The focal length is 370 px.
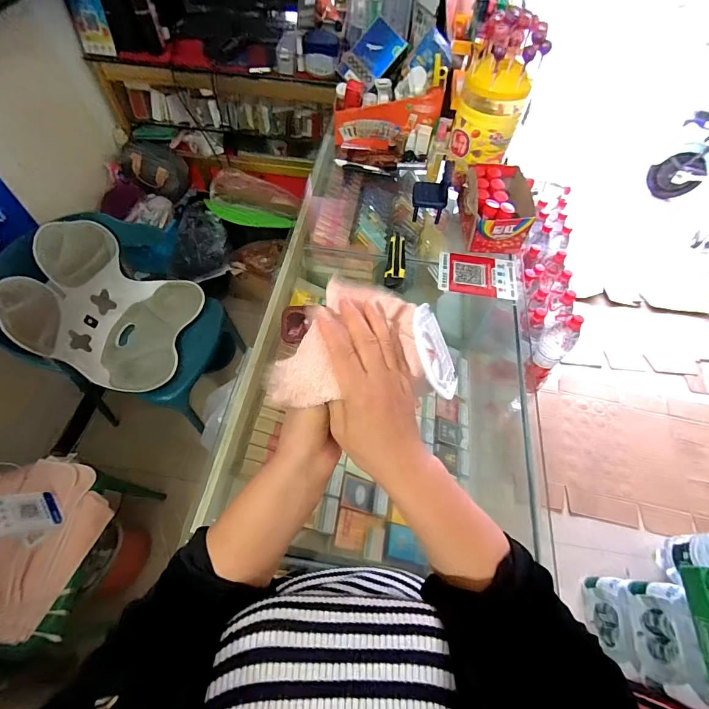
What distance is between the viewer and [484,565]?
32.5 centimetres

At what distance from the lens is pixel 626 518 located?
1498 mm

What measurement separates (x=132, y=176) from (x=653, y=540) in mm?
2471

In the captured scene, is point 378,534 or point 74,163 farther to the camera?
point 74,163

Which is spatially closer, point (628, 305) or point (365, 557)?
point (365, 557)

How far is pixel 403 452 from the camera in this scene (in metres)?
0.341

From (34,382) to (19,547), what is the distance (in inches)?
22.87

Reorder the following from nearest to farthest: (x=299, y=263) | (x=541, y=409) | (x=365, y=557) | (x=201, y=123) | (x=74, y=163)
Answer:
(x=365, y=557) → (x=299, y=263) → (x=74, y=163) → (x=201, y=123) → (x=541, y=409)

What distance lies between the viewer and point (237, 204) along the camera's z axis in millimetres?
1487

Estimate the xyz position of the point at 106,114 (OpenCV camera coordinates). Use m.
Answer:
(-0.888, -0.859, 1.333)

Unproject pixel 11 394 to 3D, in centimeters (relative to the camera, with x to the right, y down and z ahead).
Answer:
(-109.3, 12.7, 118.8)

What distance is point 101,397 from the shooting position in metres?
1.554

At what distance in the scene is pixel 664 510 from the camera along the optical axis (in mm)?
1542

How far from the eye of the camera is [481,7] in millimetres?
740

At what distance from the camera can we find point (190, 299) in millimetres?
1256

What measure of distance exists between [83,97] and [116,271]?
589 millimetres

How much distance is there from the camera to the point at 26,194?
111.9 centimetres

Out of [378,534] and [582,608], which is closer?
[378,534]

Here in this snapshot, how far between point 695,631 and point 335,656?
1.116m

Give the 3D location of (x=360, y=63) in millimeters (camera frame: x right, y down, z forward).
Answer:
(16, -730, 934)

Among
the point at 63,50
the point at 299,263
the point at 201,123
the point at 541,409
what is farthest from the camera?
the point at 541,409

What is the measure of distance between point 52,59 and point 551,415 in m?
2.250

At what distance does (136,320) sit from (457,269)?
3.500ft
